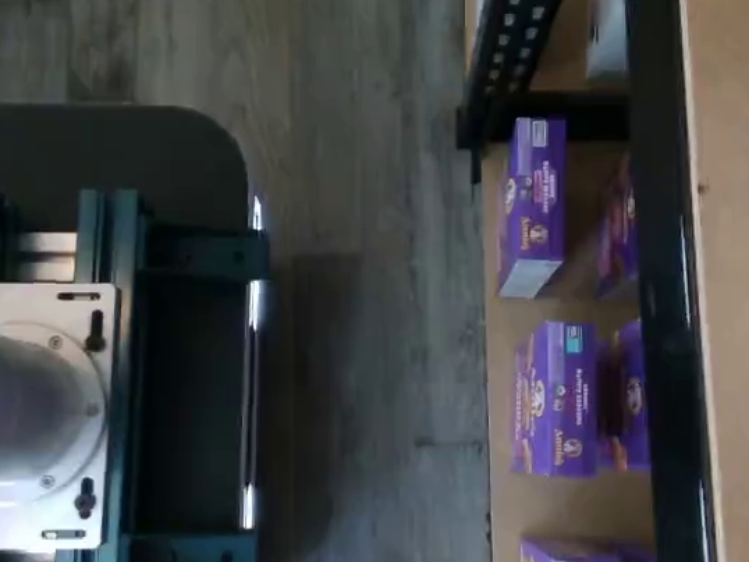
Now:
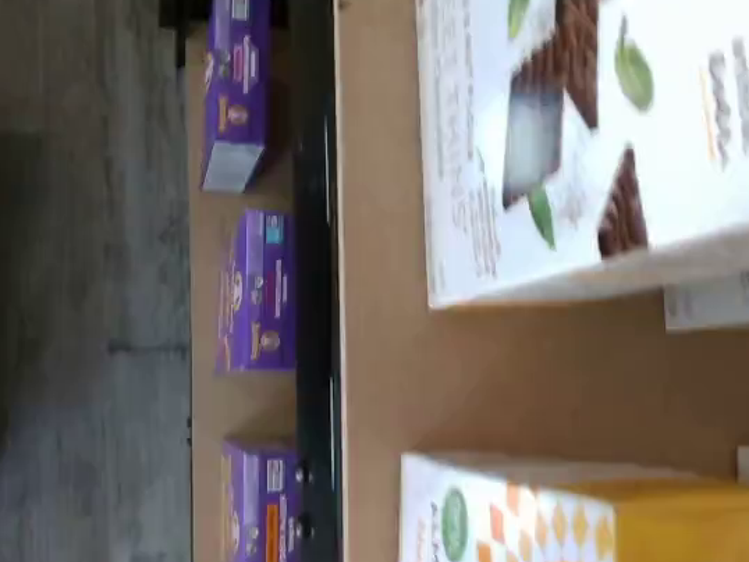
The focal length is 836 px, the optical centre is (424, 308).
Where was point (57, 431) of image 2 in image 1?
[372, 520]
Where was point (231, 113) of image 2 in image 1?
[533, 232]
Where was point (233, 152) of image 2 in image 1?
[533, 267]
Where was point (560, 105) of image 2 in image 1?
out of view
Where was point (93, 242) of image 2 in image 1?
[402, 346]
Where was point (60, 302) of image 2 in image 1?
[374, 401]
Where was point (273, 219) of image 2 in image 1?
[573, 329]
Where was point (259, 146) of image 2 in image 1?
[557, 261]
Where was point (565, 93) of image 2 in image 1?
out of view
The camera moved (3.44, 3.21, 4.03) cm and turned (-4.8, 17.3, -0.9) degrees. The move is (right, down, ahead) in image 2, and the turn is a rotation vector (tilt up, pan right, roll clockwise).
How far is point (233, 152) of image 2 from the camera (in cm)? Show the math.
Same point in image 1: (533, 267)
Lens distortion: small
Without the rotation = (533, 267) rotated by (4.8, -17.3, 0.9) degrees = (279, 195)
Disparity in x = 279 - 233 = 46 px
Pixels from centre = 279 - 424 = -145 px
Depth = (focal length × move right - pixels from centre × move ahead) / disparity = (836 × 3.44 - (-145) × 4.03) / 46 = (2875.84 - (-584.35)) / 46 = 3460.19 / 46 = 75.2 cm
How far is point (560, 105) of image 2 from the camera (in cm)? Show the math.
Same point in image 1: out of view, so can't triangulate
Depth ≈ 19.1 cm
